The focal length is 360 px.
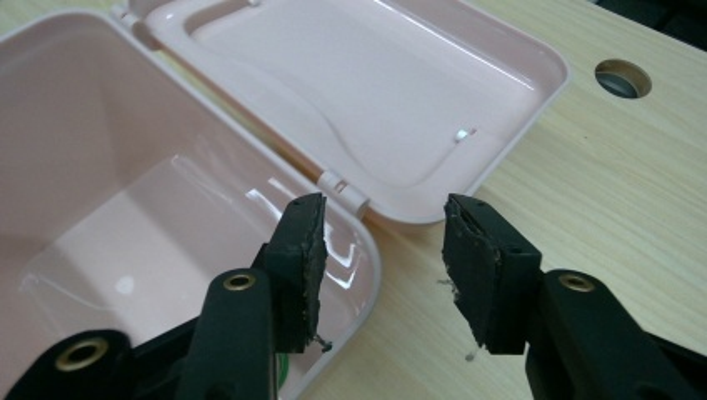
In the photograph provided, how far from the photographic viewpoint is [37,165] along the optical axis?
219mm

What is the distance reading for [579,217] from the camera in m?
0.270

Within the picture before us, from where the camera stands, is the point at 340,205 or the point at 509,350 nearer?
the point at 509,350

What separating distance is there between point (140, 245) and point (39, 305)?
0.233ft

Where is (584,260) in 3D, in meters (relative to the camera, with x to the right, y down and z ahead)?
(0.164, 0.044, 0.255)

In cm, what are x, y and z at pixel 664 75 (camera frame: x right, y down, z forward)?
(29.0, -11.5, 33.5)

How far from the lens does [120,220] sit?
268 millimetres

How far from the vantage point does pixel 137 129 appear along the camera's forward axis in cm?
25.0

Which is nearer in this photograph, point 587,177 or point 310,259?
point 310,259

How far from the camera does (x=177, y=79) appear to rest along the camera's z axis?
16.4 cm

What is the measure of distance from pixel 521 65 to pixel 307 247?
198mm

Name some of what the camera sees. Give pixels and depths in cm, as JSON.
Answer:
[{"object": "hinge", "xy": [342, 184], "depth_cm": 13.4}]

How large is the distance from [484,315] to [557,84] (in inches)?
6.89

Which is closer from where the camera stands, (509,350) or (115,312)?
(509,350)

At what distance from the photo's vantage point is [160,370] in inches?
2.44

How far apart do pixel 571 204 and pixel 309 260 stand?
0.266m

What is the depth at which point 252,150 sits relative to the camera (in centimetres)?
15.2

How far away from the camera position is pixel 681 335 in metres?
0.233
